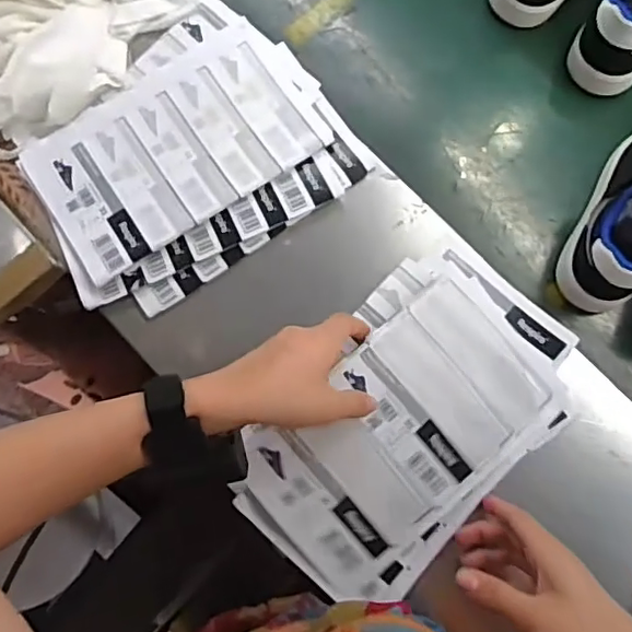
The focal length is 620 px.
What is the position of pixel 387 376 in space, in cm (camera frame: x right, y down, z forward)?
(5.6, 4.8, 48.9)

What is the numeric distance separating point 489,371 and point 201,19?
40.0 cm

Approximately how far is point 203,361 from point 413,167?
269 mm

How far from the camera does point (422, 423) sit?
1.585 ft

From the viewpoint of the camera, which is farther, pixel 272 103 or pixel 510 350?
pixel 272 103

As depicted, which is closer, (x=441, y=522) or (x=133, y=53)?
(x=441, y=522)

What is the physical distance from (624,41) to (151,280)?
17.92 inches

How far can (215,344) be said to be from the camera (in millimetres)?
513

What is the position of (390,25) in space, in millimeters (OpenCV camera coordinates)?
(73, -284, 609)

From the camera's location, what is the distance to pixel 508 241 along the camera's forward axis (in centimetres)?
57.0

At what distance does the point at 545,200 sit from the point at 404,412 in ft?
0.845

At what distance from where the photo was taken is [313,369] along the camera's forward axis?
41.2 centimetres

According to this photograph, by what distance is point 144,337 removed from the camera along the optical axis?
52.0 centimetres

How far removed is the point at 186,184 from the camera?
1.752 feet

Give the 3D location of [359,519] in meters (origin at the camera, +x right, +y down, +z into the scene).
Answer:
(0.033, 0.155, 0.474)

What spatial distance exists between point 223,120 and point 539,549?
422mm

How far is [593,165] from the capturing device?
0.586 metres

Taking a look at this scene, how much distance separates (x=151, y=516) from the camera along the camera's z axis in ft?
3.478

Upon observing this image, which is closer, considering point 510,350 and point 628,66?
point 510,350

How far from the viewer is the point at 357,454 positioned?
1.564 feet

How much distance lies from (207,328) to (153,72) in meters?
0.236
